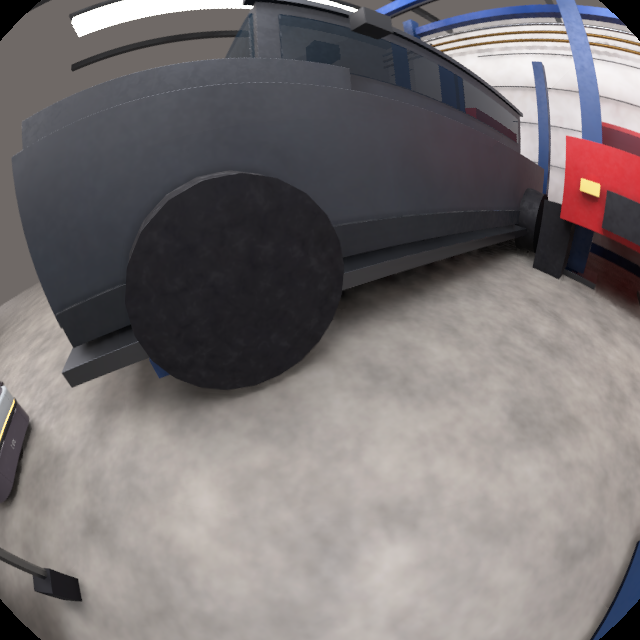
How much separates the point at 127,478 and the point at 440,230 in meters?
1.81

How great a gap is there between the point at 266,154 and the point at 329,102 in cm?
33.0

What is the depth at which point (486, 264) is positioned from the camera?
1.84m

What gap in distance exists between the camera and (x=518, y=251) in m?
2.19

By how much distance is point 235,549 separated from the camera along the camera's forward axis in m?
0.42

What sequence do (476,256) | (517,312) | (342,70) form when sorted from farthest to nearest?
(476,256), (517,312), (342,70)

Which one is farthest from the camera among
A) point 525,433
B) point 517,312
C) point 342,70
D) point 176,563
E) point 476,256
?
point 476,256

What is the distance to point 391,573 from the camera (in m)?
0.36

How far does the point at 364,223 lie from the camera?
1.01 metres

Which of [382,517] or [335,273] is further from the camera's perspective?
[335,273]

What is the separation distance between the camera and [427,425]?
0.71m

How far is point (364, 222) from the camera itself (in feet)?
3.30

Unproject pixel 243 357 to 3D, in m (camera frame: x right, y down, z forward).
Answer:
(-0.244, 0.120, 0.787)

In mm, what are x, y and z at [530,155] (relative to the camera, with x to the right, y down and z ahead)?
(3896, -3045, 2878)

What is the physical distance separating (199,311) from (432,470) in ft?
2.57

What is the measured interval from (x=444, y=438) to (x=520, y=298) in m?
1.26

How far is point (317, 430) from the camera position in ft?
2.44

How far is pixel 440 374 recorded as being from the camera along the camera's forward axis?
0.89 metres

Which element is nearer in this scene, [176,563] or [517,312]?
[176,563]

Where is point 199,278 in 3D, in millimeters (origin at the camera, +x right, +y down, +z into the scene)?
(-313, -108, 608)

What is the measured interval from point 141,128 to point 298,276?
0.69 metres

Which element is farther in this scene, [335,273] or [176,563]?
[335,273]

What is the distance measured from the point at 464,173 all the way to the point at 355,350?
4.168 ft
